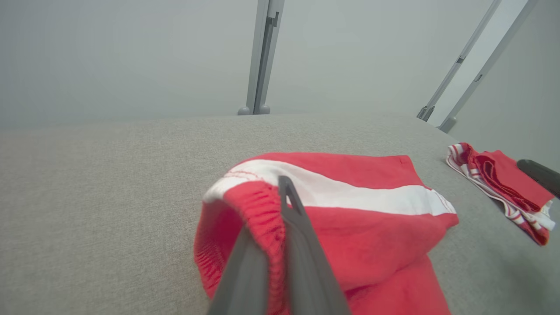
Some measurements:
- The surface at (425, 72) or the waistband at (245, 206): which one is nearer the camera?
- Closer: the waistband at (245, 206)
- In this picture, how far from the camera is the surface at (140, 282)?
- Looks like 14.5 centimeters.
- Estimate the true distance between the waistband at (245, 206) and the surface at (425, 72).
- Estimated: 119.3 centimeters.
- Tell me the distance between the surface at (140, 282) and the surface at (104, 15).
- I get 51.9 centimeters.
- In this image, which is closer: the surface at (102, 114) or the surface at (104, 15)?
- The closer one is the surface at (104, 15).
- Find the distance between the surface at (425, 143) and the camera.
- Roughly 42.4 centimeters.
